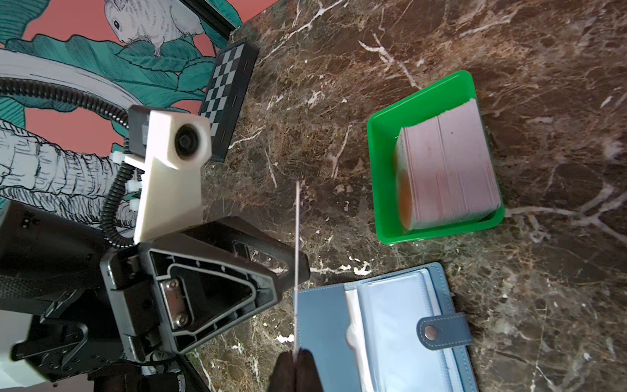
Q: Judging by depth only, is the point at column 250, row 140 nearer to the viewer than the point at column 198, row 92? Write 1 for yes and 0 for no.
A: 1
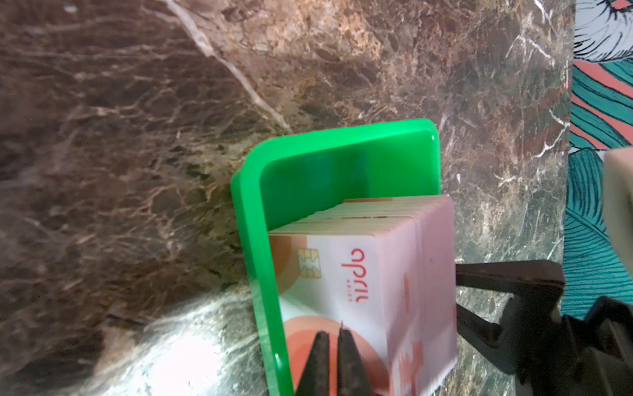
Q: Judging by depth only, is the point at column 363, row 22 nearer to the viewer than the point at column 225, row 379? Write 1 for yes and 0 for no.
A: 0
